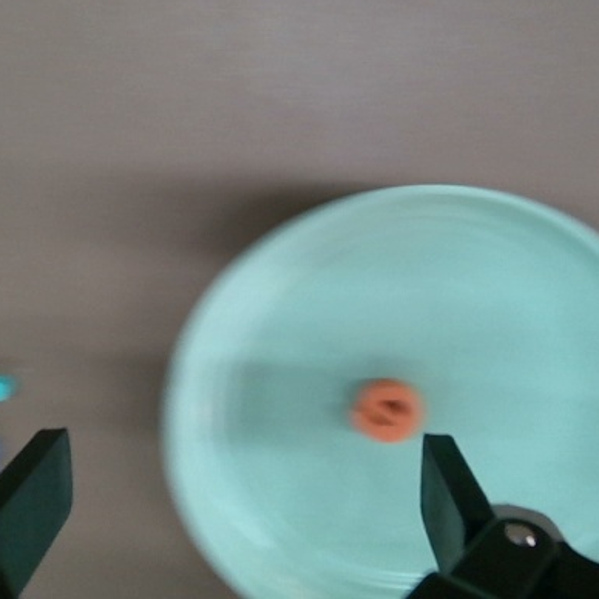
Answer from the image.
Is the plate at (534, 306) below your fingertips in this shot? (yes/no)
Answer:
No
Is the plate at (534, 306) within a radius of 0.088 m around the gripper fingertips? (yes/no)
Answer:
No
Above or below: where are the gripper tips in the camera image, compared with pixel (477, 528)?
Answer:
Above
